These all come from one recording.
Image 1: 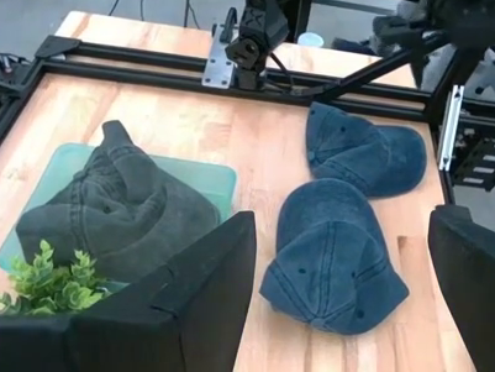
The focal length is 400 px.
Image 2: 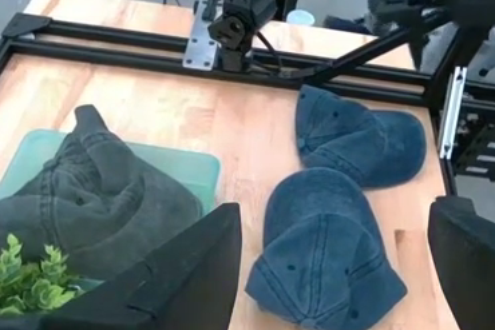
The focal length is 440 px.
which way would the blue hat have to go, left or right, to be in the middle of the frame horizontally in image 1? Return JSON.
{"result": "left"}

